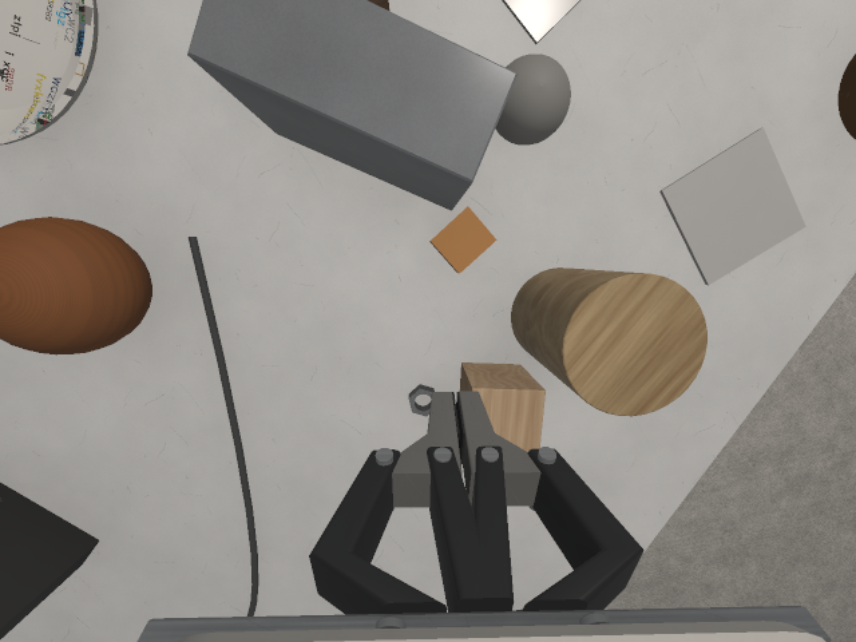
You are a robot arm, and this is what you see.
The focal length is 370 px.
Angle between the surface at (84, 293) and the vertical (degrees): 40
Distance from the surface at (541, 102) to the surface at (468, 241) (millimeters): 73
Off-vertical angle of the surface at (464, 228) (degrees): 90
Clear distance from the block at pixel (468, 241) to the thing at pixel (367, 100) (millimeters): 4
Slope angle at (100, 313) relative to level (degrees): 63
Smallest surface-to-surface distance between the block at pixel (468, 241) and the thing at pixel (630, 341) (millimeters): 32
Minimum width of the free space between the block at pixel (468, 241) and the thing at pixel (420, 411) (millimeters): 73
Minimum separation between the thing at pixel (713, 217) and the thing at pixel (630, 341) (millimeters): 57
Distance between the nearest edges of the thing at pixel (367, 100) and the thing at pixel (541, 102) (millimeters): 6
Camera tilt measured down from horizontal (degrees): 80
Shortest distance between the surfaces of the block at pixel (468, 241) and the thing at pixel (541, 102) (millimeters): 38
